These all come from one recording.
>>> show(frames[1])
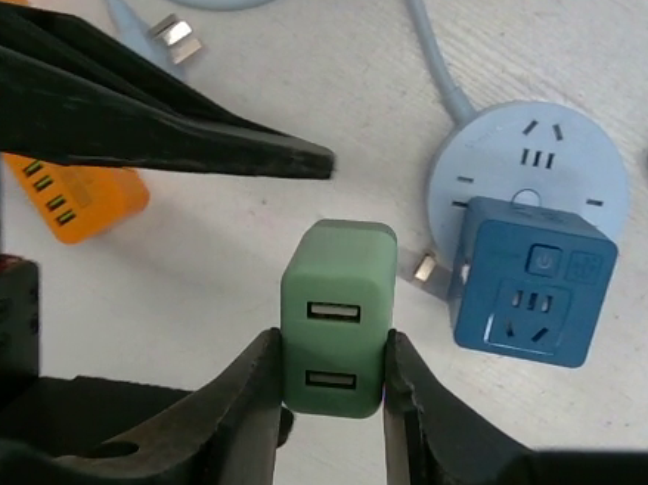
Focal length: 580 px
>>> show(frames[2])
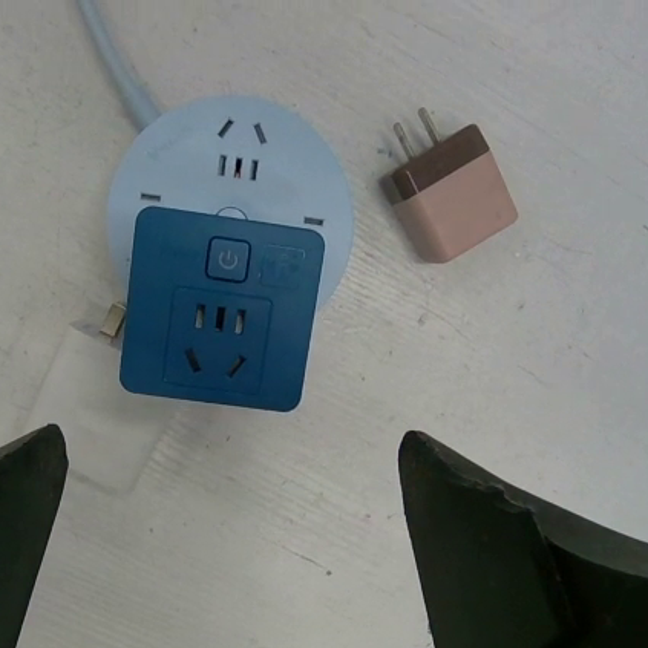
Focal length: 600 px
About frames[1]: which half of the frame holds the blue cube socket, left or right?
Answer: right
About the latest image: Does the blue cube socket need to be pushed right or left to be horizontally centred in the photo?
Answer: right
